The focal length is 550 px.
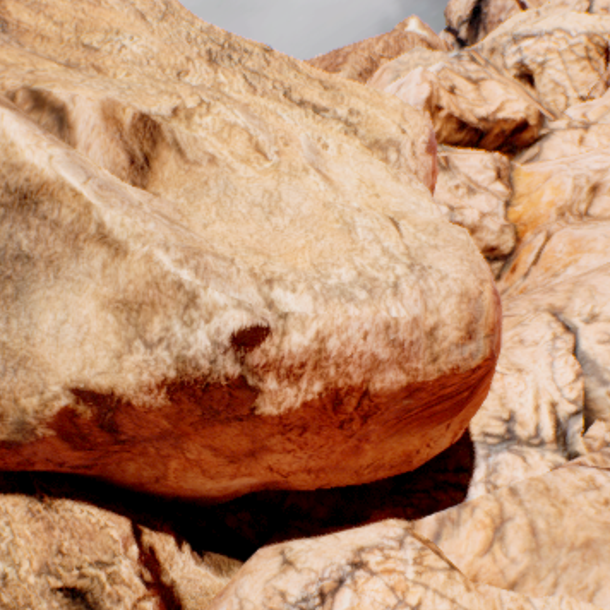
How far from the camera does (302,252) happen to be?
20.0ft

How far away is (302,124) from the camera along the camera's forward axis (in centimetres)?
973

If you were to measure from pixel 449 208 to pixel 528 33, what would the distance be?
46.0 m

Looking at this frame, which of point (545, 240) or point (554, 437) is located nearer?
point (554, 437)

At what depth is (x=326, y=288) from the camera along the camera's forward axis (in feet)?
17.6

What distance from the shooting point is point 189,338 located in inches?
198

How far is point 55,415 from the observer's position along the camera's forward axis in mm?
5802

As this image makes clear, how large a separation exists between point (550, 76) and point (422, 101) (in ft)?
134

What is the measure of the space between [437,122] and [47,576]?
15925mm

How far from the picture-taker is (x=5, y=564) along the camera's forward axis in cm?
704

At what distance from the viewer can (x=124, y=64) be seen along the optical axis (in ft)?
33.4

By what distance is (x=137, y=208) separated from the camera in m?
5.50

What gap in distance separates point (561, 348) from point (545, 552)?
426cm

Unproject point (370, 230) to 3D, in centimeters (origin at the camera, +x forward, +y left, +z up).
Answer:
(647, -73, 82)

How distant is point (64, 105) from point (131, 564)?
19.8ft

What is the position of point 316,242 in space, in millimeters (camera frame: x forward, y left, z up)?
(6234, -101, 668)

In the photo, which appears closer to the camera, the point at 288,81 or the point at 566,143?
the point at 288,81

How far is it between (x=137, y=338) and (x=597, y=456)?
26.5 ft

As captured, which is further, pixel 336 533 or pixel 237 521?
pixel 237 521

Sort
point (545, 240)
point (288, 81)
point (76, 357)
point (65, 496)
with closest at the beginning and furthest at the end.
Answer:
point (76, 357)
point (65, 496)
point (288, 81)
point (545, 240)

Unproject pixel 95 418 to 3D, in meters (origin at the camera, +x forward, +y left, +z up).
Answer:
(5.77, 2.31, -1.25)

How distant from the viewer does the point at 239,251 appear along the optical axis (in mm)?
5941

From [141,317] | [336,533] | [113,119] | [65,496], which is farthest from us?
[336,533]
